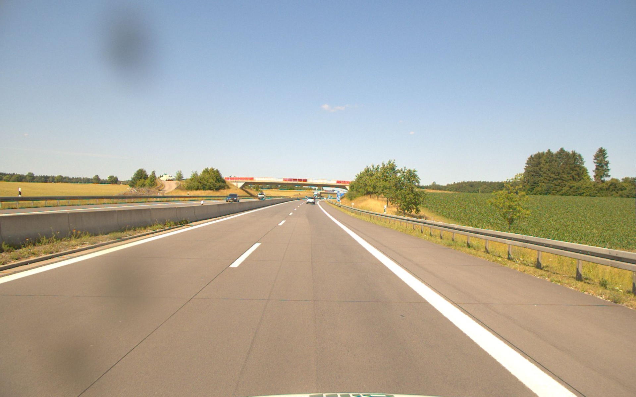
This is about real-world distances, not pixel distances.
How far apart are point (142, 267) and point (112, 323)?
492 cm

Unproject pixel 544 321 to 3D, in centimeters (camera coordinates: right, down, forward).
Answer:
(287, 156, 693)

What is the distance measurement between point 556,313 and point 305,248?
9.54 meters

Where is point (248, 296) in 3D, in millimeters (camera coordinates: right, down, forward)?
(-1137, 1476, 8134)

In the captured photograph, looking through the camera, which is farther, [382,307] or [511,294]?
[511,294]

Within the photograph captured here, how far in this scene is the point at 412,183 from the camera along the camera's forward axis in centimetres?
7625

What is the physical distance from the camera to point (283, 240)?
1900 cm

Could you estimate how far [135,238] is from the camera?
1855 cm

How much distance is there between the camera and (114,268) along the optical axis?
35.7ft

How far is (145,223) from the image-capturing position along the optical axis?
74.0ft

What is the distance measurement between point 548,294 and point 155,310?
6.30m

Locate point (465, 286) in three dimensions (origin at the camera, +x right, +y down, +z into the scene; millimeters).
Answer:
(2546, 1563, 9574)

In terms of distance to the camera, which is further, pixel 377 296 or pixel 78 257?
pixel 78 257

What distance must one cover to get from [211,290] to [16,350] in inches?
142

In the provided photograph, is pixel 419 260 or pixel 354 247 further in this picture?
pixel 354 247

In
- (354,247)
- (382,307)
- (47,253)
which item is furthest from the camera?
(354,247)

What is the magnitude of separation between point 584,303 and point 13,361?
7.60 metres

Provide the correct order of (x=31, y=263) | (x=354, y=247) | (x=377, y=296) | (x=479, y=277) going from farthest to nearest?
(x=354, y=247) → (x=31, y=263) → (x=479, y=277) → (x=377, y=296)

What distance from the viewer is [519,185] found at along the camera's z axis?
128 feet

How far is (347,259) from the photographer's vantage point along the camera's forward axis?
44.8 feet

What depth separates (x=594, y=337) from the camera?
6062 millimetres

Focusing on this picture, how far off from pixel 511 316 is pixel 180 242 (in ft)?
39.7

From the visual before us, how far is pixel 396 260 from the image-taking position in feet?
44.4
